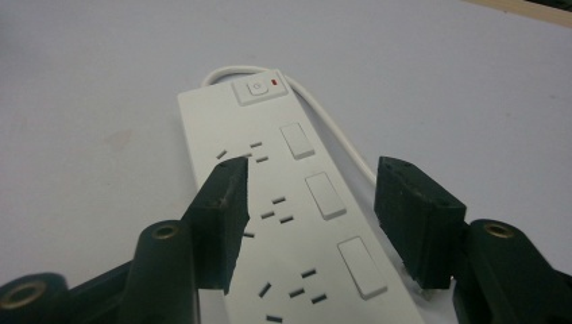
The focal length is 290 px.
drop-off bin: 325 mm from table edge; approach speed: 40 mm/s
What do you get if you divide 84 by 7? Dividing 84 by 7 gives 12.
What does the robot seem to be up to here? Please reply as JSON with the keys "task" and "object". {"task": "positioning the gripper over an object, perhaps to grasp or operate it", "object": "white power strip"}
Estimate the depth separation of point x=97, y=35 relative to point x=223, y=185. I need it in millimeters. 235 millimetres.
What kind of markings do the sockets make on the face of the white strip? The sockets form groups of short, dark, slanted slots on the smooth white face.
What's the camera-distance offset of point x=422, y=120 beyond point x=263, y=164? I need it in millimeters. 56 millimetres.
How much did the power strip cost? Can't tell from the photo.
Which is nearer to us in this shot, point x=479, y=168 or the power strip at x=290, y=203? The power strip at x=290, y=203.
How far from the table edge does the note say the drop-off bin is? The note puts the drop-off bin 325 mm from the table edge.
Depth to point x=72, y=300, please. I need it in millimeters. 57 millimetres.
